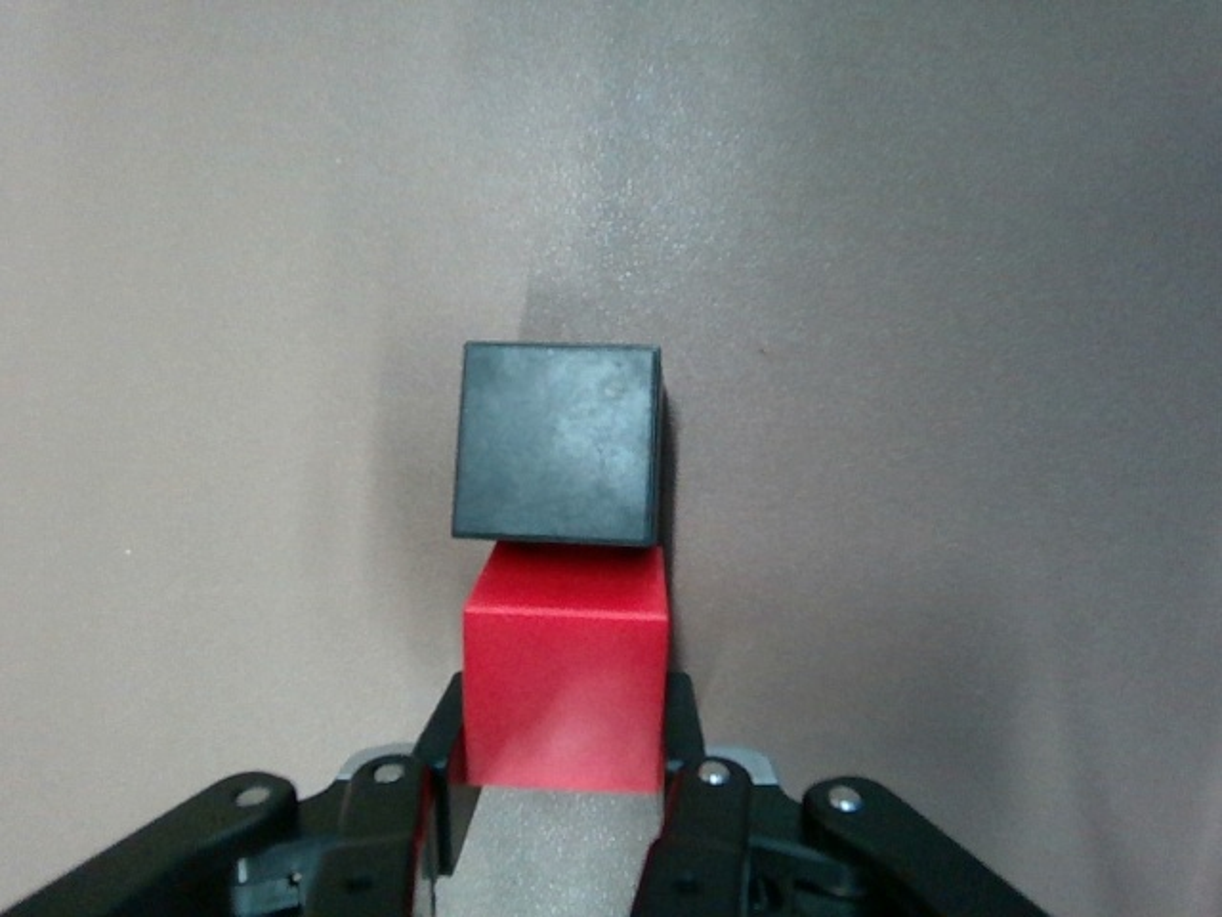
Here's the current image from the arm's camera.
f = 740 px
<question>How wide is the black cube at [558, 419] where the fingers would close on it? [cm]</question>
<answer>About 3.6 centimeters across.</answer>
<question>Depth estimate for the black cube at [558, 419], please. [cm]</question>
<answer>Looks like 13.1 centimeters.</answer>
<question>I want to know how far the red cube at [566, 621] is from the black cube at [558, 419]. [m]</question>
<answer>The distance is about 0.035 meters.</answer>
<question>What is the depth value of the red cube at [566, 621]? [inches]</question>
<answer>5.0 inches from the camera.</answer>
